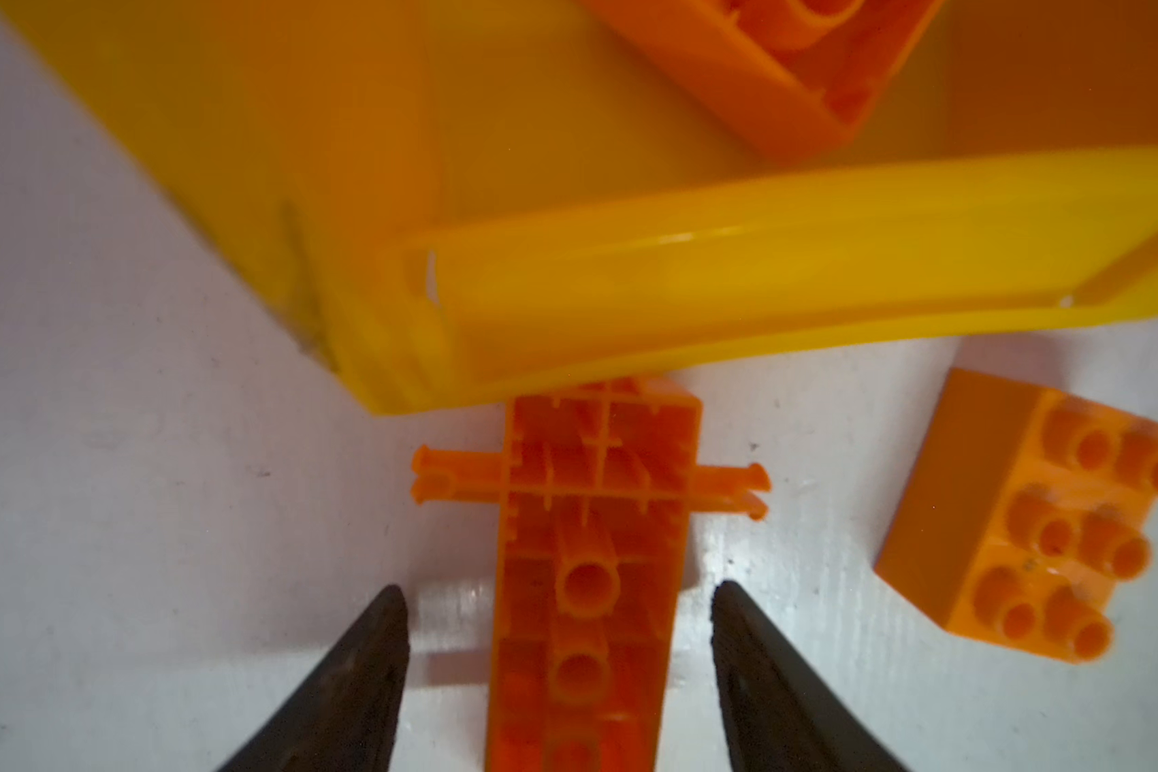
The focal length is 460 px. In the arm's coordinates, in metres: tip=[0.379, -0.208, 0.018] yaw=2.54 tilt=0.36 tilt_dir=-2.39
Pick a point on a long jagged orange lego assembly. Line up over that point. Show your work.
Long jagged orange lego assembly: at (585, 555)
Going straight down, the gripper lands at: (549, 621)
Gap right in the picture ~ 0.004 m
Gap up in the picture ~ 0.024 m
Picture right, in the arm's axes = (cos(yaw), sin(yaw)) = (cos(2.54), sin(2.54)) = (-0.824, 0.566)
Picture up, in the arm's axes = (-sin(yaw), cos(yaw)) = (-0.566, -0.824)
Move = gap right * picture right + gap up * picture up = 0.004 * (-0.824, 0.566) + 0.024 * (-0.566, -0.824) = (-0.017, -0.018) m
New position = tip + move = (0.379, -0.208) + (-0.017, -0.018) = (0.362, -0.226) m
Length of the move = sqrt((-0.017)**2 + (-0.018)**2) = 0.025 m
Lined up before moving (within 0.02 m)? 0.025 >= 0.02, so no
